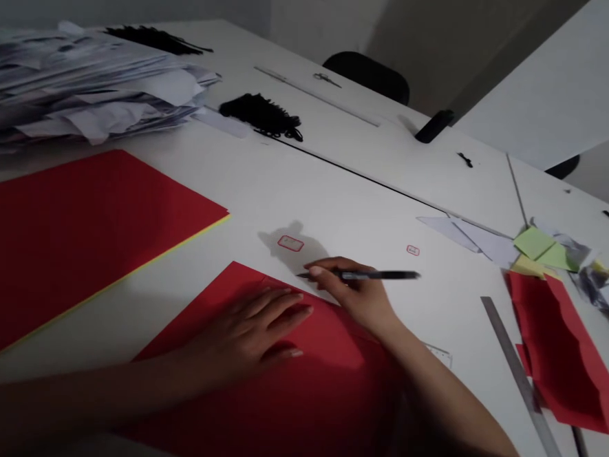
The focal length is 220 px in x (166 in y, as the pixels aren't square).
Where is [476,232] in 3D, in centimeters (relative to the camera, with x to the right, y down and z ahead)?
(40.4, 1.4, 46.7)

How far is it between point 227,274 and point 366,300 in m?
0.18

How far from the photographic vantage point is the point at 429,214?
461mm

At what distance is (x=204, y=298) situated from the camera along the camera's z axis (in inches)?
10.75

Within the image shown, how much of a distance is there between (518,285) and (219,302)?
0.56 meters

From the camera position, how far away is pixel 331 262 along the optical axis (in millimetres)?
243

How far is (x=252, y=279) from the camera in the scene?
0.30m

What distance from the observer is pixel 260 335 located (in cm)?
23.0

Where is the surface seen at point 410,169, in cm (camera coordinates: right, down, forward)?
(27.6, -20.4, 54.0)

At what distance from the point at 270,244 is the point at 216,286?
10.1 centimetres

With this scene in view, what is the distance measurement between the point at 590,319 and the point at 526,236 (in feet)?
0.94

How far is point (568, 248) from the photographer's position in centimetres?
51.3

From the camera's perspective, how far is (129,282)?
27.0 cm

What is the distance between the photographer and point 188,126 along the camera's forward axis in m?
0.44

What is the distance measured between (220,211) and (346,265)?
0.718 feet

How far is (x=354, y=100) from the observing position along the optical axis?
673 millimetres

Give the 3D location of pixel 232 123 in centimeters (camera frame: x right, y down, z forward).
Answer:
(-14.2, -28.0, 46.4)

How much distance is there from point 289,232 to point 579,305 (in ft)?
2.37
